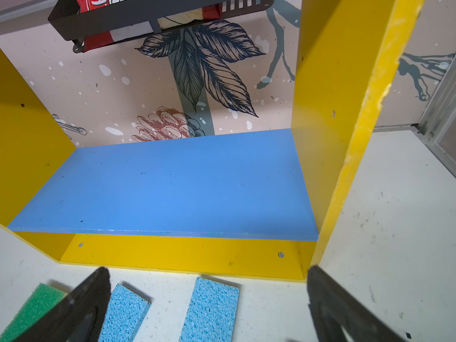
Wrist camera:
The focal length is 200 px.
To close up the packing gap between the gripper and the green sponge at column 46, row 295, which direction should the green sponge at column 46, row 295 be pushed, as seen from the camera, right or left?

right

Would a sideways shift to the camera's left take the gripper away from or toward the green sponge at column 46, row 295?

toward

